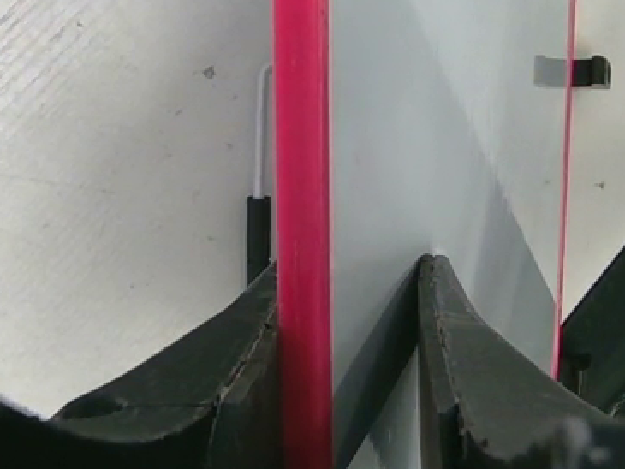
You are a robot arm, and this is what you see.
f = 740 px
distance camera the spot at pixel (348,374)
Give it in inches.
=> 4.5 inches or so.
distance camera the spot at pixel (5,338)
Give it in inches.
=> 11.9 inches or so.
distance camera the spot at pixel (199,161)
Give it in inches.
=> 12.3 inches or so.
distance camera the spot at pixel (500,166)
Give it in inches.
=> 7.4 inches or so.
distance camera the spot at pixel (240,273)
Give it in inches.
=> 12.9 inches or so.
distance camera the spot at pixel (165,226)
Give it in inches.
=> 12.3 inches or so.
